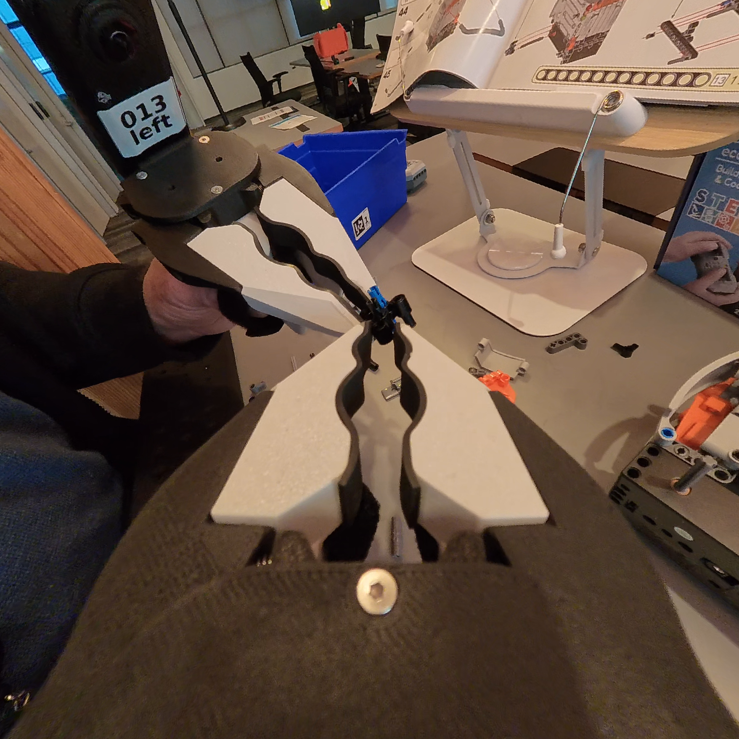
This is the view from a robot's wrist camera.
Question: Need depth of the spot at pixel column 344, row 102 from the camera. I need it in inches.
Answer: approx. 153.5 inches

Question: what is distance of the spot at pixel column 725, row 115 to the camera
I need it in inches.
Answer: approx. 6.7 inches

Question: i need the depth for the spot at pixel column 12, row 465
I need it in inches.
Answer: approx. 7.6 inches

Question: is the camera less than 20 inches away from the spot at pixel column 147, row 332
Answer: yes

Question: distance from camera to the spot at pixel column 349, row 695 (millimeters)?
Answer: approx. 42 millimeters

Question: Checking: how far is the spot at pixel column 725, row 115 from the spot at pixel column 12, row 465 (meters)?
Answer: approx. 0.429 meters

